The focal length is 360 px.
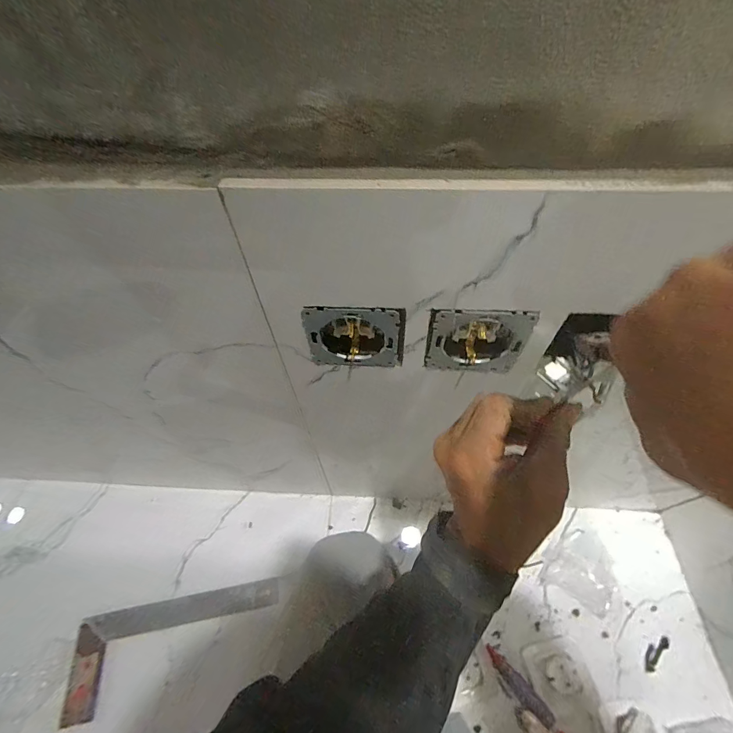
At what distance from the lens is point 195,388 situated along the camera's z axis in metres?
0.405

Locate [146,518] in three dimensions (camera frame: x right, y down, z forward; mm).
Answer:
(-416, 286, 690)

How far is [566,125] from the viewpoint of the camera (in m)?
0.167

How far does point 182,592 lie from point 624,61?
0.796 meters

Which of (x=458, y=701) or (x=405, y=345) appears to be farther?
(x=458, y=701)

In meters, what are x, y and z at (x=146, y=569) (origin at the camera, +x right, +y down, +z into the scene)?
(-0.405, 0.372, 0.674)

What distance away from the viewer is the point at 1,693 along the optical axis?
53.8 cm

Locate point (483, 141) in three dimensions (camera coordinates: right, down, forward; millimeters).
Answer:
(57, -109, 175)

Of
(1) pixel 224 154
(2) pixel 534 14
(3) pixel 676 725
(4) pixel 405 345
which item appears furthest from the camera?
(3) pixel 676 725

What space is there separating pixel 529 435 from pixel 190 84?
0.271m

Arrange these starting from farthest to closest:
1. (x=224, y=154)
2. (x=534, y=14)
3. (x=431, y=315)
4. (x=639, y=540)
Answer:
1. (x=639, y=540)
2. (x=431, y=315)
3. (x=224, y=154)
4. (x=534, y=14)

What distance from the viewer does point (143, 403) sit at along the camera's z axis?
0.406 m

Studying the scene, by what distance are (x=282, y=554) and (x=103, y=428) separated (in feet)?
1.328

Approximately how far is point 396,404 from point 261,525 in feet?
1.089

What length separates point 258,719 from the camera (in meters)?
0.269

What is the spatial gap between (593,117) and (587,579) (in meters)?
0.684

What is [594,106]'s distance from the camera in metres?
0.160

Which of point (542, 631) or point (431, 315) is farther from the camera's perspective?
point (542, 631)

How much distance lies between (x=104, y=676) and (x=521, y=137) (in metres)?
0.825

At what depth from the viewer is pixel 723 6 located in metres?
0.133

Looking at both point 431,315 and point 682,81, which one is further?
point 431,315

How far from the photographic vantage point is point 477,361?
0.295 metres

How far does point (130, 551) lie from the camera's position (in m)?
0.690
